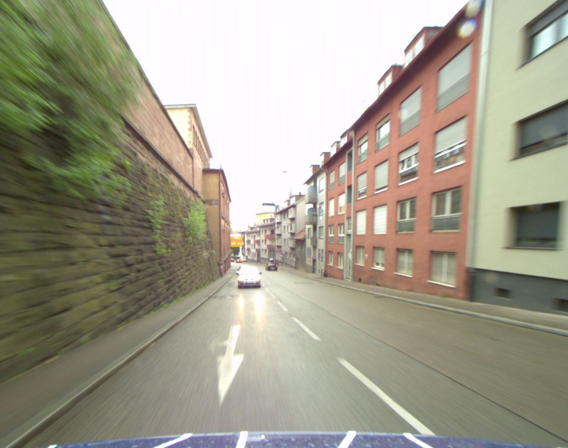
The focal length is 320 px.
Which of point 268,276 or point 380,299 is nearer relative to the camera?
point 380,299

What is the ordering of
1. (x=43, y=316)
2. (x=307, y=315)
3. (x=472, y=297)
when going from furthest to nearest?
(x=472, y=297) > (x=307, y=315) > (x=43, y=316)

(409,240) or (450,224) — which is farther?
(409,240)

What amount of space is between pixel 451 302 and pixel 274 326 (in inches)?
347

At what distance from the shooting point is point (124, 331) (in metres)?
7.41

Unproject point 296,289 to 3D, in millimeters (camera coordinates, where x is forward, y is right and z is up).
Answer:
(22602, 708, -4721)

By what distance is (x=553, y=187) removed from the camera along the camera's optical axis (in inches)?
401

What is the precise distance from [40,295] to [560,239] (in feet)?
42.5

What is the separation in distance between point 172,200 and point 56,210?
11.9 m

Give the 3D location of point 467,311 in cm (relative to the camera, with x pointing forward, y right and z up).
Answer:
(1170, 629, -312)

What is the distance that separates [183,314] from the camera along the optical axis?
10.5 m

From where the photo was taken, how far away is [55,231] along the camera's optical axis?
5.55 metres

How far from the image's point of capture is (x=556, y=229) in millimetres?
10326

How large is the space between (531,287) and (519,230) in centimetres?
195

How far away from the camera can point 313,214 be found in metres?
42.6

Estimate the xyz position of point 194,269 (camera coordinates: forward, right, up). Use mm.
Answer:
(19719, -5873, -2912)

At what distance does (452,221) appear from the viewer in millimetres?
14993

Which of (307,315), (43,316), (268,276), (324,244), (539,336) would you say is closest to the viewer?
(43,316)

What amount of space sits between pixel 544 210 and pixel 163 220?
1373cm

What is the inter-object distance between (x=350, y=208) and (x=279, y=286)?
895 cm

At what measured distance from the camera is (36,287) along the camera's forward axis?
4.60 meters

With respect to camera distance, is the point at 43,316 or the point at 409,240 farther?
the point at 409,240

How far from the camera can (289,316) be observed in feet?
36.0
